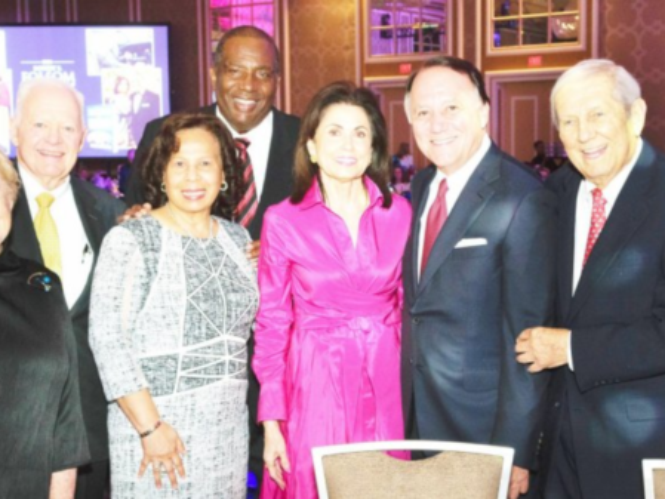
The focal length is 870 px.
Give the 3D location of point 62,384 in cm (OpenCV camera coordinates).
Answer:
(-67, 34, 216)

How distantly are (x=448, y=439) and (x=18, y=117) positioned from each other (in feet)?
5.29

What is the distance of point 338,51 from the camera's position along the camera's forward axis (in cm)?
1404

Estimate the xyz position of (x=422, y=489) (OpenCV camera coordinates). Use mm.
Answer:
(208, 554, 2032)

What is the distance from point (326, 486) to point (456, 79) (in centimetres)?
119

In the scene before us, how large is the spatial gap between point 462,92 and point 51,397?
1.38 metres

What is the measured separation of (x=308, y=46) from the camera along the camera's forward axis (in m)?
14.2

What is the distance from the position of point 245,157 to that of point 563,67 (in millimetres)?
10469

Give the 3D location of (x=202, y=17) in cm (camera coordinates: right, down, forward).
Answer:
(-214, -381, 1425)

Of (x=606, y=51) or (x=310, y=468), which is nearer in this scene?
(x=310, y=468)

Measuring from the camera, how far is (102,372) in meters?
2.31

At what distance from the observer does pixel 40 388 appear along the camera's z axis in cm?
210

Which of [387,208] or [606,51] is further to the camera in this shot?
[606,51]

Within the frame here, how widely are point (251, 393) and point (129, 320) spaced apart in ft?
2.70

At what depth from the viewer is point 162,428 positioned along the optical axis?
2347 millimetres

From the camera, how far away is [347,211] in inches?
102

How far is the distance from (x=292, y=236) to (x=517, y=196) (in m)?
0.64

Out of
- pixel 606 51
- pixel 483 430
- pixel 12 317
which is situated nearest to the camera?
pixel 12 317

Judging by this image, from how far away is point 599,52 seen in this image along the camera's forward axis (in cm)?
1262

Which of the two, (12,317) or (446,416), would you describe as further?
(446,416)

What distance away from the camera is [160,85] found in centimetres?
1360

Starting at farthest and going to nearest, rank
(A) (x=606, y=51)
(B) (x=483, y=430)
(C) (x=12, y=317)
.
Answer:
(A) (x=606, y=51) → (B) (x=483, y=430) → (C) (x=12, y=317)

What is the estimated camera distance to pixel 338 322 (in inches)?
99.1
